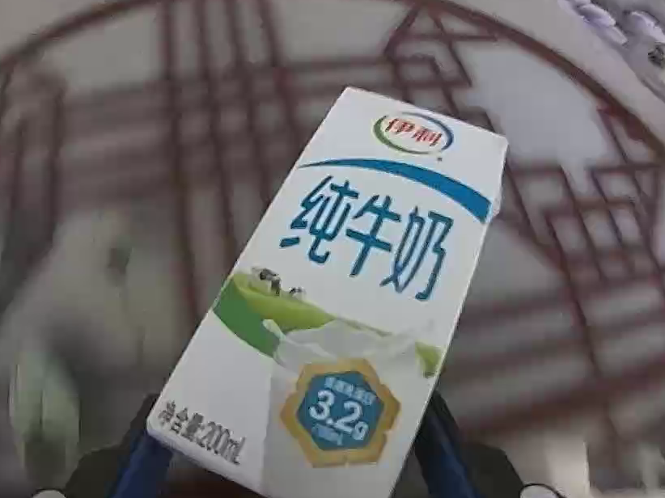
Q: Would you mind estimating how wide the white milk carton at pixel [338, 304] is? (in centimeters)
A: 5
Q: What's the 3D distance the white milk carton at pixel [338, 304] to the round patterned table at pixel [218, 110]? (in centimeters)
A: 11
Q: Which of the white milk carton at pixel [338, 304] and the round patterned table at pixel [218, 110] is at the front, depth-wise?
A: white milk carton
